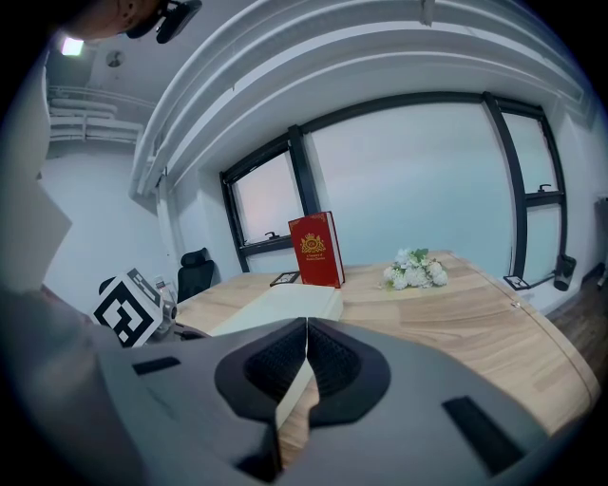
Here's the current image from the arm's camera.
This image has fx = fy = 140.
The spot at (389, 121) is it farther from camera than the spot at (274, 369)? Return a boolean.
true
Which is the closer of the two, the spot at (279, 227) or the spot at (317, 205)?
the spot at (317, 205)
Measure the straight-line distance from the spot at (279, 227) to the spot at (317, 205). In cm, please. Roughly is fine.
around 42 cm
